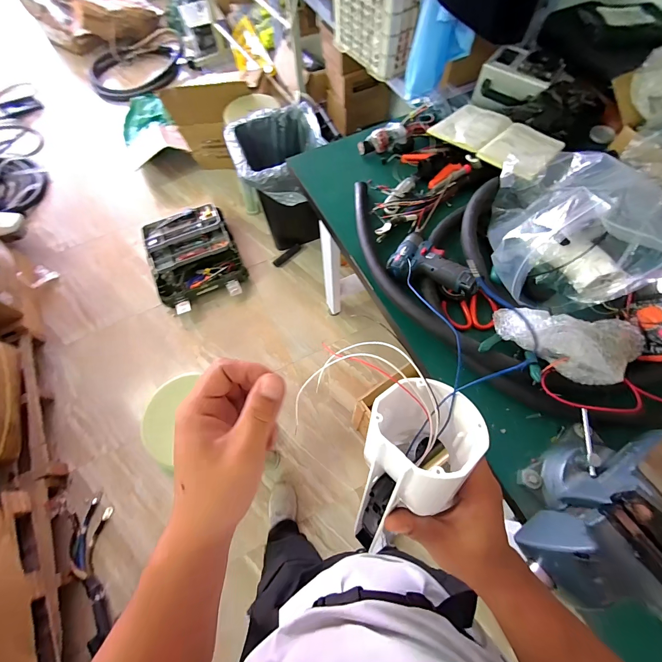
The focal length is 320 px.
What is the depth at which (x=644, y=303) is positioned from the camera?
620 millimetres

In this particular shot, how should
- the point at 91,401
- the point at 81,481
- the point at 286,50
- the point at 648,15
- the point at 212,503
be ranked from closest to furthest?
the point at 212,503
the point at 648,15
the point at 81,481
the point at 91,401
the point at 286,50

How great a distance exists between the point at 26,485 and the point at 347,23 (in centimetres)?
205.4

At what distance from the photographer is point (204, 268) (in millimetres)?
1660

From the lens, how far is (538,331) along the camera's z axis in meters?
0.523

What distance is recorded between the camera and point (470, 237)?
696mm

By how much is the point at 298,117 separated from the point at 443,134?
0.902 metres

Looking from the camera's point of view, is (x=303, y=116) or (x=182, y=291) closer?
(x=303, y=116)

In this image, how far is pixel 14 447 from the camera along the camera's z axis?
49.58 inches

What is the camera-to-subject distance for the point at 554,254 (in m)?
0.664

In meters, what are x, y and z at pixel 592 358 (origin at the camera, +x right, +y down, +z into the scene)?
(0.424, 0.045, 0.525)

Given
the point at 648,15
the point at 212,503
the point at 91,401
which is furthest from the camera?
the point at 91,401

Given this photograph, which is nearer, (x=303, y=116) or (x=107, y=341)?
(x=303, y=116)

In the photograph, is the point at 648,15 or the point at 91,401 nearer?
the point at 648,15

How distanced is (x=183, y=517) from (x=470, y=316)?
61.8 cm

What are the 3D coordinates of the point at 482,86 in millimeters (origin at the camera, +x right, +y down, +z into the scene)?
(413, -666, 879)

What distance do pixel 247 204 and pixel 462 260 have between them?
1512 mm

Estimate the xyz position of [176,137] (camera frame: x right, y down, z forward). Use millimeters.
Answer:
(-939, -1175, 1958)

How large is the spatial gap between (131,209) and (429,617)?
232.5 centimetres

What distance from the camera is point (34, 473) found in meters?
1.248

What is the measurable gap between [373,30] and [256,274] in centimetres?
109.5

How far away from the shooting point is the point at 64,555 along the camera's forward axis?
3.821 feet

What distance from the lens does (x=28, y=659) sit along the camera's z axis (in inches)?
35.89
